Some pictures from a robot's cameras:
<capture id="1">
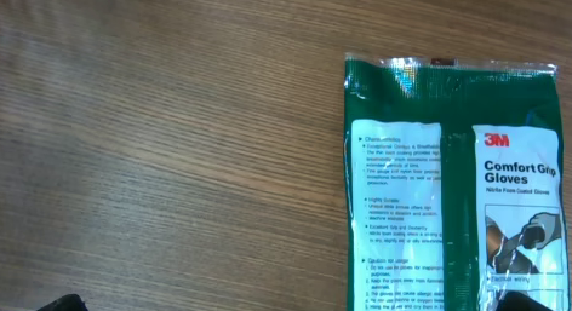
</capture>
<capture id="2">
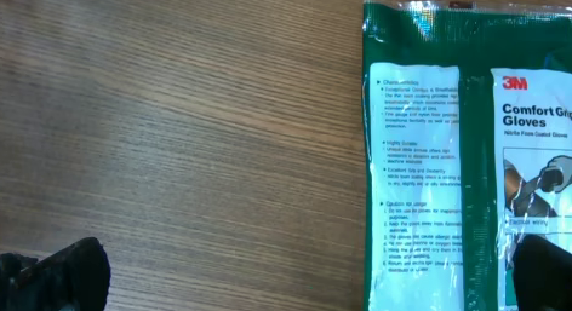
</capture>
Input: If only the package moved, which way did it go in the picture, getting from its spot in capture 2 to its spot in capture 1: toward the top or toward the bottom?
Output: toward the bottom
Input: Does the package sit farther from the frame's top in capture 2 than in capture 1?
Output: no
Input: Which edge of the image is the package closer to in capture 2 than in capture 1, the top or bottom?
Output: top
